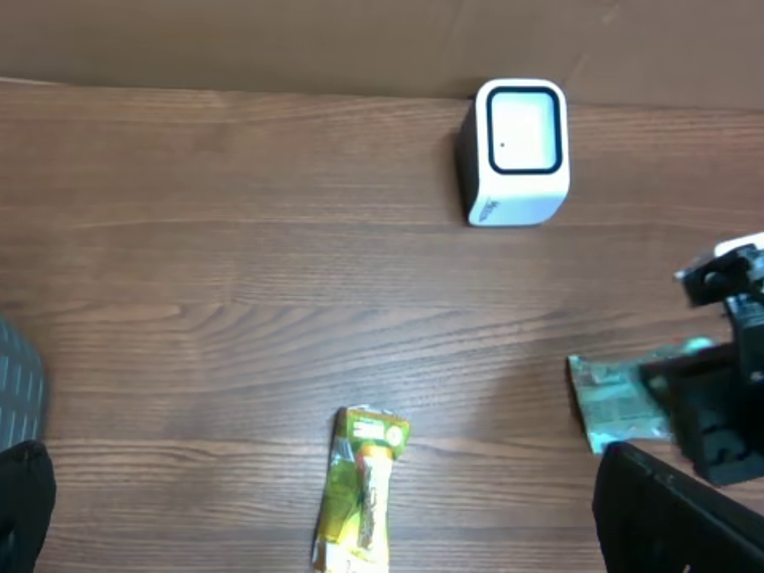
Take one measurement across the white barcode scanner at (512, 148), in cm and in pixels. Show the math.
Real size ≈ 14.0 cm
Endpoints: (512, 78), (512, 225)
Size in the image = 225 - 78 = 147 px
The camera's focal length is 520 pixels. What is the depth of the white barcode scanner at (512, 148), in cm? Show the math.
Depth = focal length · real size / size in the image = 520 · 14.0 / 147 = 49.5 cm
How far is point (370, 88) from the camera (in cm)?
58.7
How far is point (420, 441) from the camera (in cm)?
45.6
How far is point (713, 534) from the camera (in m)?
0.061
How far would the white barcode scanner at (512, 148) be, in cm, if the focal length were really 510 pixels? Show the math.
Depth = focal length · real size / size in the image = 510 · 14.0 / 147 = 48.6 cm
